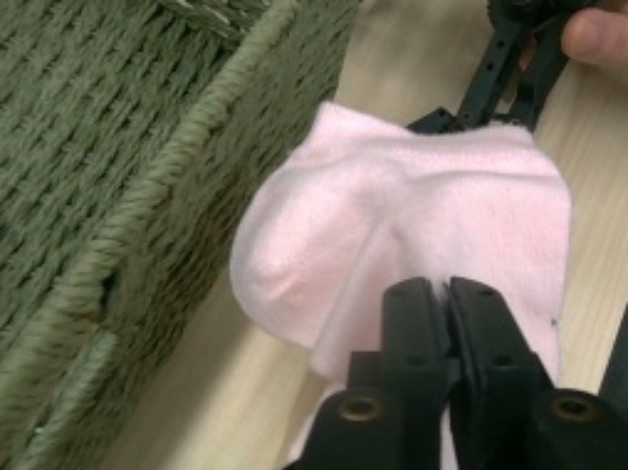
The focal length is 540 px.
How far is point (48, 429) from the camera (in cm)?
14.1
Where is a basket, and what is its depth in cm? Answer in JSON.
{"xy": [132, 100], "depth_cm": 23.7}
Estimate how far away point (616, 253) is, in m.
0.298
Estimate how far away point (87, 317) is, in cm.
11.7
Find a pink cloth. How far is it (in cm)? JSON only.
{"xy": [391, 206], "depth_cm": 13.8}
